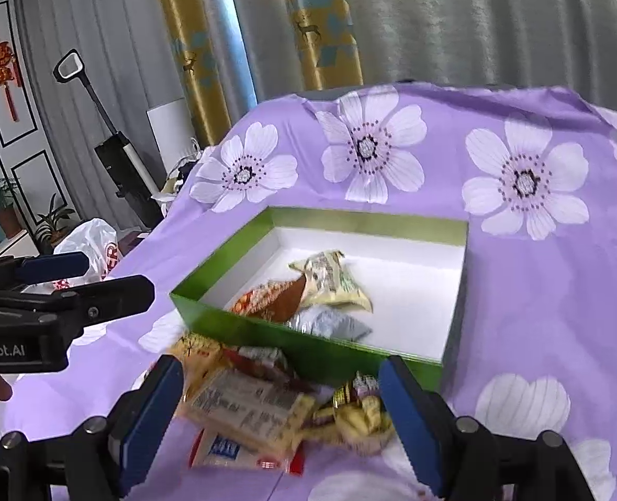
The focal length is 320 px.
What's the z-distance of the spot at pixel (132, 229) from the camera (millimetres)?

Approx. 1792 mm

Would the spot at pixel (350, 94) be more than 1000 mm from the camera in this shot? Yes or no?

No

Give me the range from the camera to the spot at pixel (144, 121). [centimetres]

Approx. 133.9 cm

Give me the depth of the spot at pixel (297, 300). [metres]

Approx. 0.322 m

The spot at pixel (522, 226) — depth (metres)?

Approx. 0.420 m

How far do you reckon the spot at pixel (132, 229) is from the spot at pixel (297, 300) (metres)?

Approx. 1.835 m

